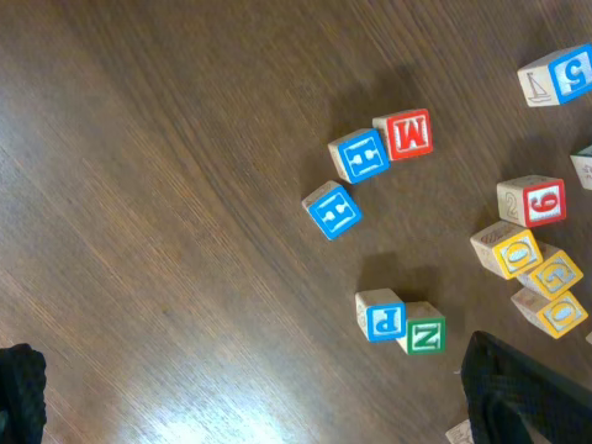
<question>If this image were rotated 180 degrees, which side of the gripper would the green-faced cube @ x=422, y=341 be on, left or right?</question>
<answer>left</answer>
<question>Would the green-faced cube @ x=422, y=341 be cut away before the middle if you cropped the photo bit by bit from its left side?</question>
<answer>no</answer>
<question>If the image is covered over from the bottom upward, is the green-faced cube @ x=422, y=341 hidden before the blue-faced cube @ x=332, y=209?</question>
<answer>yes</answer>
